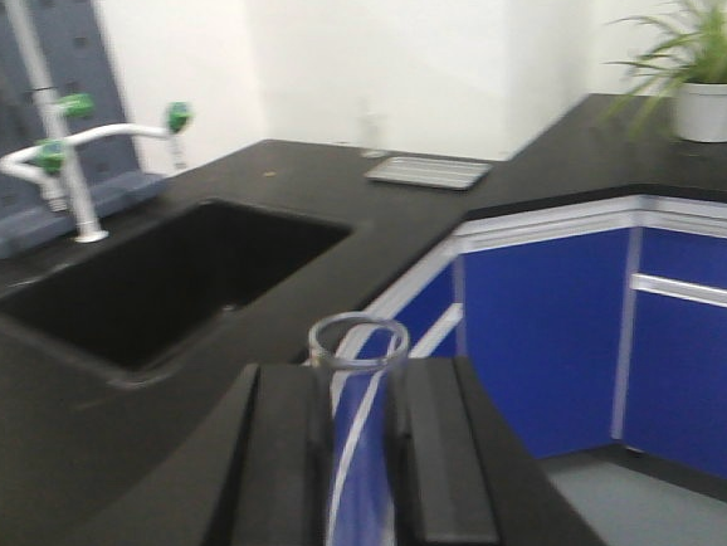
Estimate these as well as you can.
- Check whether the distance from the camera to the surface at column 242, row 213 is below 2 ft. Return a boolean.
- false
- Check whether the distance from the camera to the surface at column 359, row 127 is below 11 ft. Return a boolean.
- true
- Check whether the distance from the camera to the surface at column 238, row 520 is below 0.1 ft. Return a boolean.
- false
